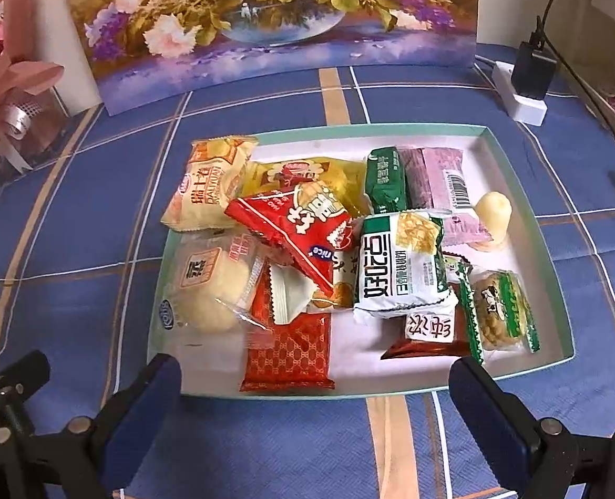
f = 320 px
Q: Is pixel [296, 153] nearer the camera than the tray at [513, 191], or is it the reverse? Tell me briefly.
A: the tray at [513, 191]
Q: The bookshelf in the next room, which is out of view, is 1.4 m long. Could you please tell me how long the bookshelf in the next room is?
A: 1.4 m
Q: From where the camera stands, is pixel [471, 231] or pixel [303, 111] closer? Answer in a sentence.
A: It looks like pixel [471, 231] is nearer.
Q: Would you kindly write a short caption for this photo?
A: A robot gripper is poised near a shallow container of assorted packaged snacks.
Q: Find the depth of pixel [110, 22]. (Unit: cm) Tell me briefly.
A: Depth: 32.1 cm.
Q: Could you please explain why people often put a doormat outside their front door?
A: It lets people wipe dirt and moisture off their shoes before going inside.
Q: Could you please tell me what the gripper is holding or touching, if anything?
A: The gripper doesn't appear to be holding anything.
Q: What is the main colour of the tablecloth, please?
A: Blue.
